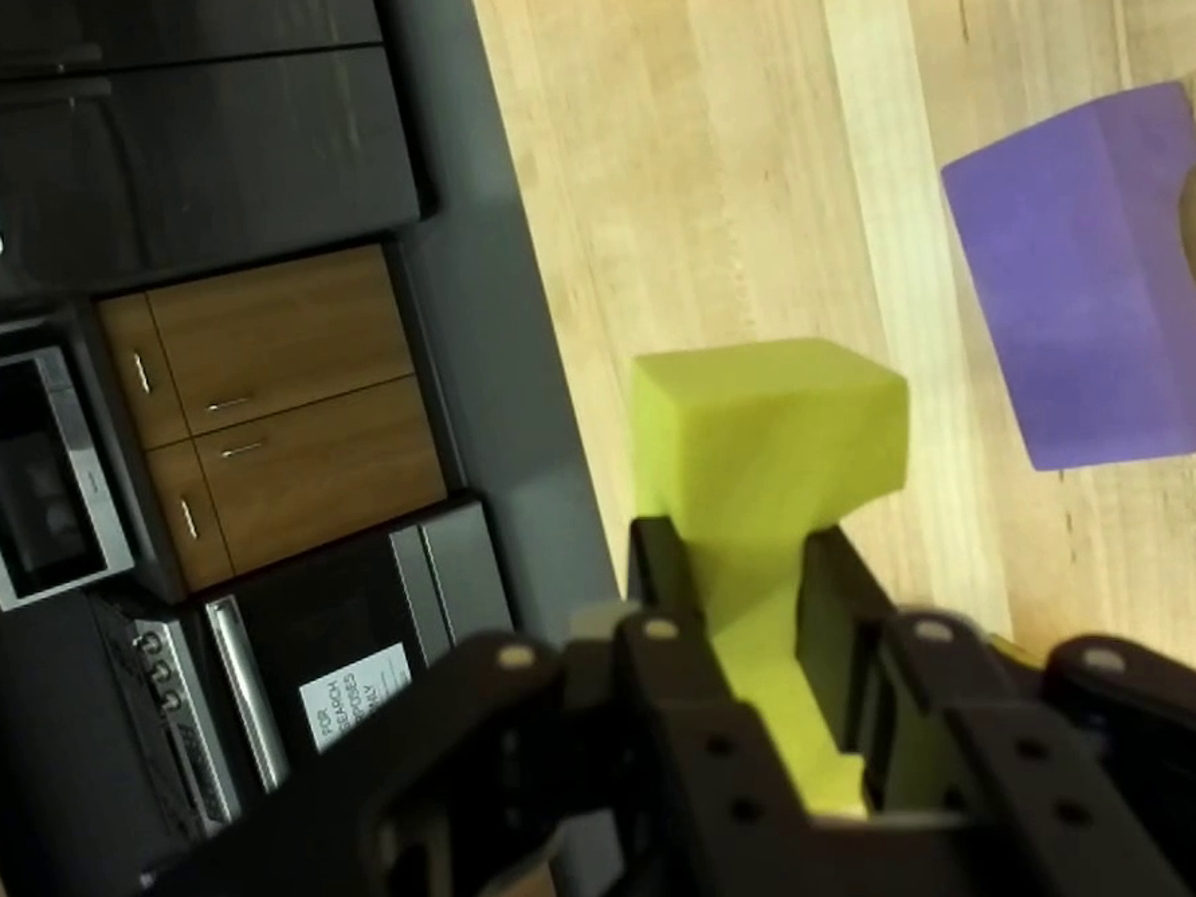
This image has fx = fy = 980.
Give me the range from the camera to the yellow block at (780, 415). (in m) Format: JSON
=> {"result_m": 0.153}
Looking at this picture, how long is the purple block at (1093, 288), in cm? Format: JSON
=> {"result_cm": 7.7}
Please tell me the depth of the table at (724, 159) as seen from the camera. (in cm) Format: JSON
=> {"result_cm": 33.8}
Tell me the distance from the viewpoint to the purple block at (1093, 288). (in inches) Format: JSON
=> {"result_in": 8.3}
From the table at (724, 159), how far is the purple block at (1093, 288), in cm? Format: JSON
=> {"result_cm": 15.6}
